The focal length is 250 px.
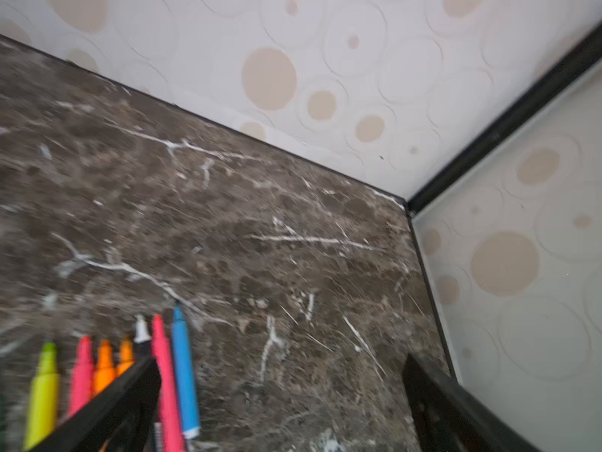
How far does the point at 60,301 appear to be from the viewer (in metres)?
0.235

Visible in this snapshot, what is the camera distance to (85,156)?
33.1 cm

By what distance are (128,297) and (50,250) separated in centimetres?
9.7

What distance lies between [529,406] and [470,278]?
0.608 feet

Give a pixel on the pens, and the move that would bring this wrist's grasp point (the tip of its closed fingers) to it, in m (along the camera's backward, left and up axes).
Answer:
(104, 367), offset (-0.121, 0.172, -0.070)

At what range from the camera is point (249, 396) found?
0.266 m

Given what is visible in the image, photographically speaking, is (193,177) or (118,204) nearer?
(118,204)

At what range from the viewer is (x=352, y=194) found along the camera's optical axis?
0.550m

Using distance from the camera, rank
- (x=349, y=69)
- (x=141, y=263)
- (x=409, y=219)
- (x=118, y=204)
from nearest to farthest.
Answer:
1. (x=141, y=263)
2. (x=118, y=204)
3. (x=349, y=69)
4. (x=409, y=219)

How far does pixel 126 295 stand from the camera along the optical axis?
0.866 ft

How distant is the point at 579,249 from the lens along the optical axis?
37.2cm

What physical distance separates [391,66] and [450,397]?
19.64 inches

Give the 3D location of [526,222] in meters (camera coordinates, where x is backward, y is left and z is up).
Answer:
(-0.439, -0.360, 0.006)

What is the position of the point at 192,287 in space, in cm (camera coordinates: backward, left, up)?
(-30.0, 13.4, -7.0)

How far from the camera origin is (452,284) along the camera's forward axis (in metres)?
0.524

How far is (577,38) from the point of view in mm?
423

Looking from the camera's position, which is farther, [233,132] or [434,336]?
[233,132]

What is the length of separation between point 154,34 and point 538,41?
627mm
